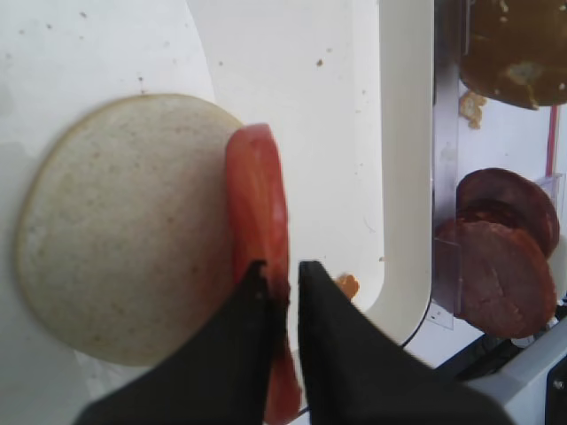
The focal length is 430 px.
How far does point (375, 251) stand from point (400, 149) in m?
0.056

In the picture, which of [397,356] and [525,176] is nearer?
[397,356]

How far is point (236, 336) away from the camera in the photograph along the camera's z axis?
7.8cm

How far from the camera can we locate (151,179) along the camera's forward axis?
141mm

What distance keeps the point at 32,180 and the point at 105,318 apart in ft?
0.159

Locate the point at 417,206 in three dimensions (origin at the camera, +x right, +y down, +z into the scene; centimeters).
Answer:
(6.7, 0.7, 21.9)

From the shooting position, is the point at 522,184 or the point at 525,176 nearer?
the point at 522,184

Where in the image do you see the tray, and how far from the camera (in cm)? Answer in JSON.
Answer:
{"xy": [406, 177], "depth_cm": 21.8}

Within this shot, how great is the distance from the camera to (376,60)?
0.681ft

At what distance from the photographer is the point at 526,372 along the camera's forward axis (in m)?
0.333

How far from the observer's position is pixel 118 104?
0.445 ft

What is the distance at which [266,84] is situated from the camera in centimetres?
17.4

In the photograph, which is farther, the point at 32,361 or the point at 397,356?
the point at 32,361

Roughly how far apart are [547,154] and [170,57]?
0.982ft

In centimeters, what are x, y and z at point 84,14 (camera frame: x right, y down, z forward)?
(-6.0, -5.4, 13.2)

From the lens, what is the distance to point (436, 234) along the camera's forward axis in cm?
22.9

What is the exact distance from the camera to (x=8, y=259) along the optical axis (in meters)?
0.132
